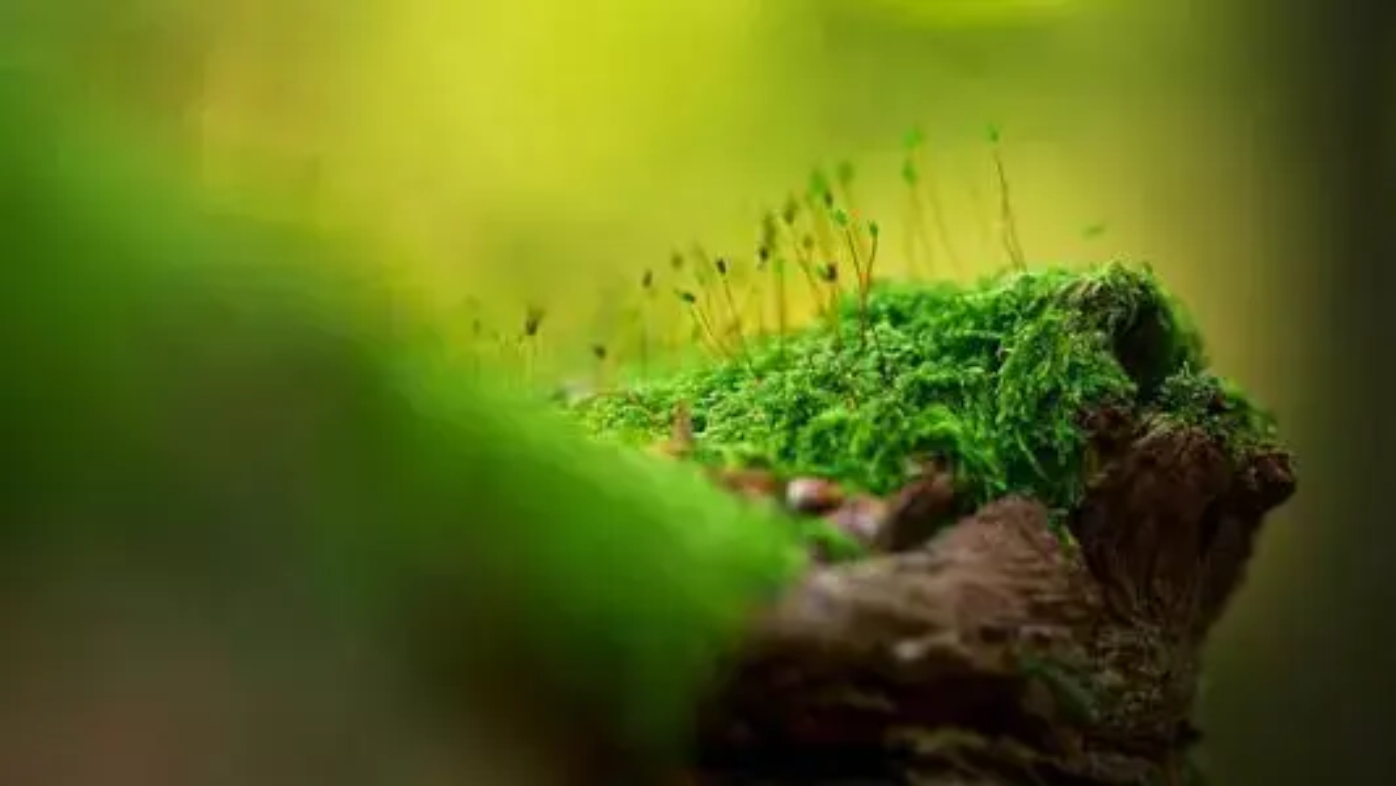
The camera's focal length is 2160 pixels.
The moss clump at column 949, row 383 sits 374 mm from the camera.
The surface at column 425, row 603 sits 293 mm from the camera.
The surface at column 781, row 596 sits 311 mm from the camera.
The surface at column 64, row 344 sits 271 mm from the camera.
The surface at column 349, row 606 sits 286 mm from the camera.
